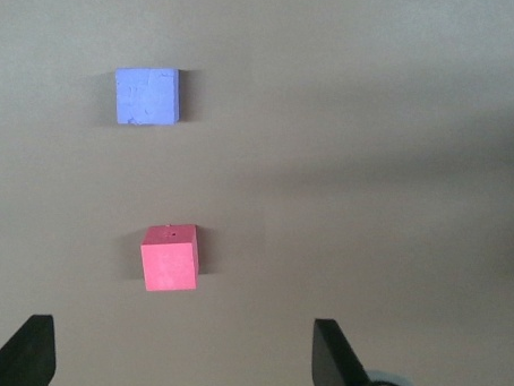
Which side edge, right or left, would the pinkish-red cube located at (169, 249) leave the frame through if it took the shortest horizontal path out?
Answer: left
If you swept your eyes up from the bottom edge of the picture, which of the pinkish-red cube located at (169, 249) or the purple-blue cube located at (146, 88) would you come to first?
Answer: the pinkish-red cube
